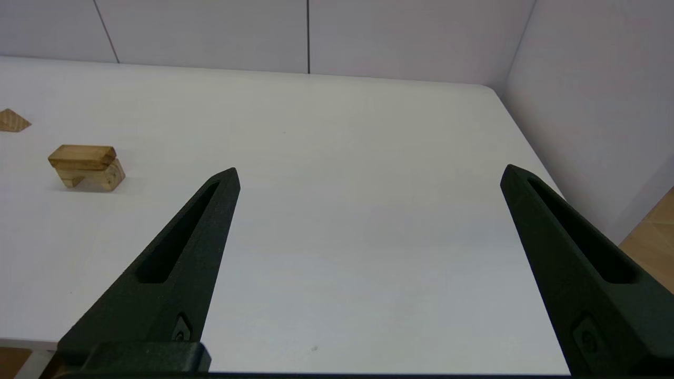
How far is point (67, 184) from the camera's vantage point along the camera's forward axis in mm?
386

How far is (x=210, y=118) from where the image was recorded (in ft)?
1.721

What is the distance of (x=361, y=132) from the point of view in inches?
19.83

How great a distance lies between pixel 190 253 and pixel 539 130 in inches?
23.04

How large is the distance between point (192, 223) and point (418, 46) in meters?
0.620

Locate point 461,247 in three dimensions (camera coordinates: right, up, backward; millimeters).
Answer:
(122, -55, -336)

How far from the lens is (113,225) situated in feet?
1.130

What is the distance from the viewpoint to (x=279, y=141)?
47.7 centimetres

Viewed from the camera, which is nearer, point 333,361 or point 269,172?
point 333,361

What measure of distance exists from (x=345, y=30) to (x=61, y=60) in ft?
1.944

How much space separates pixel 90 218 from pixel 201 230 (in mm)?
342

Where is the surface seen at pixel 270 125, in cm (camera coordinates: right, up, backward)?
(-10.1, 10.2, -51.2)

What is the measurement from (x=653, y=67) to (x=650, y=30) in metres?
0.041

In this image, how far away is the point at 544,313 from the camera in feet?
0.922

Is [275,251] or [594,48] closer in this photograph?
[275,251]

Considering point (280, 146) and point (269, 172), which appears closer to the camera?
point (269, 172)

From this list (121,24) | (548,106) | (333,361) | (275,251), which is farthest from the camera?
(121,24)

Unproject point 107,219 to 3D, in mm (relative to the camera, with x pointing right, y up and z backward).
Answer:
(-239, -28, -351)

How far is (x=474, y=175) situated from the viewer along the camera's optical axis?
431mm

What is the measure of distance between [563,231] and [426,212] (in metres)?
0.286

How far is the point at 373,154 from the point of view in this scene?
1.509 feet

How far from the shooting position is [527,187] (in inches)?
4.26

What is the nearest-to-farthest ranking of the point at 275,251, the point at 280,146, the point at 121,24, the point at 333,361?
the point at 333,361, the point at 275,251, the point at 280,146, the point at 121,24
